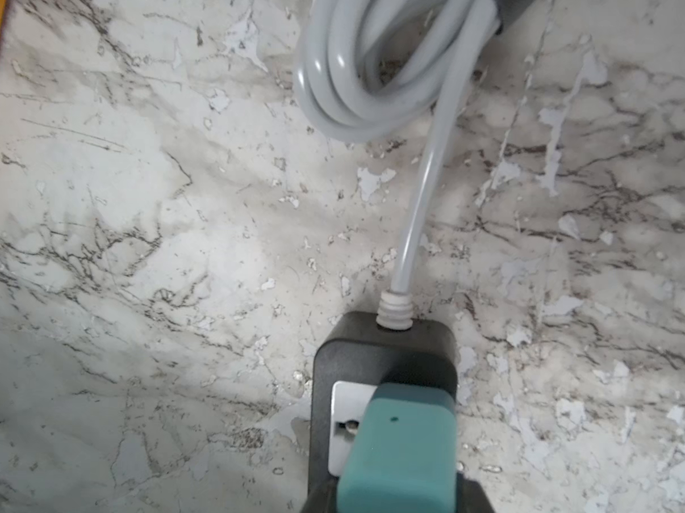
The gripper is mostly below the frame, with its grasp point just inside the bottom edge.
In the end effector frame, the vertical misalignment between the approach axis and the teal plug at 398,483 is 2.0 cm up.
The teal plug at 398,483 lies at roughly 7.8 cm from the camera.
